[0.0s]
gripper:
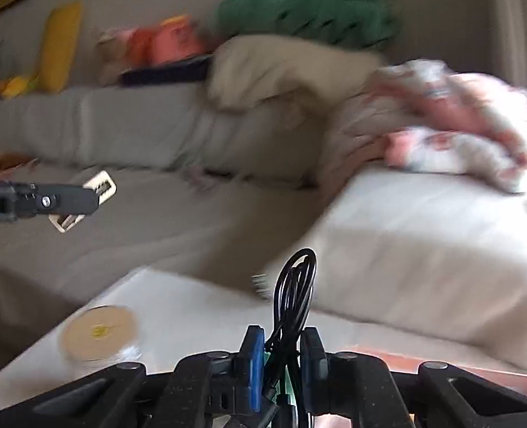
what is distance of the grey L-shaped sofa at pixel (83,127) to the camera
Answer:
about 138.2 cm
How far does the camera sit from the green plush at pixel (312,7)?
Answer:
about 90.1 cm
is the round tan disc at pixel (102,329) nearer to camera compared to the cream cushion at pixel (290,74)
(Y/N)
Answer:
Y
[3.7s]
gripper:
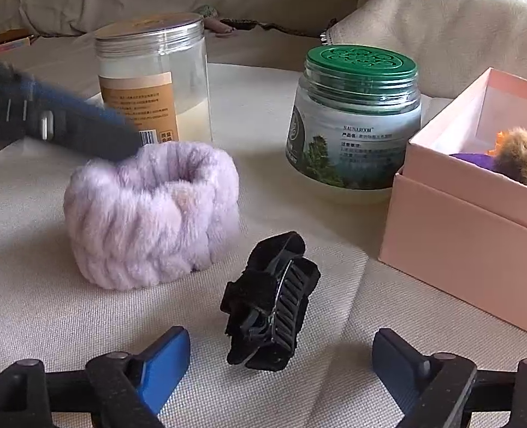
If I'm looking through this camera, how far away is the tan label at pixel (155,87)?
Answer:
about 23.1 cm
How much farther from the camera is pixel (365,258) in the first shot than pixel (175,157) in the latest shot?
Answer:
22.4 cm
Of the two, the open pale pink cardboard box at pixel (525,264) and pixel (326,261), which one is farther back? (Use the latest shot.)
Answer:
pixel (326,261)
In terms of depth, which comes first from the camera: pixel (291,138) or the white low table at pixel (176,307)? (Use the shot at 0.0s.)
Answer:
the white low table at pixel (176,307)
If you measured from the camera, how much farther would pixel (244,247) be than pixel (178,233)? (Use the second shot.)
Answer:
about 3.6 cm
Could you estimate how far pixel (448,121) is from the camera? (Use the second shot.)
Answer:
about 19.9 cm
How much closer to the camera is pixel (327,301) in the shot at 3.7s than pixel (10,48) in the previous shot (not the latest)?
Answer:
155.7 cm
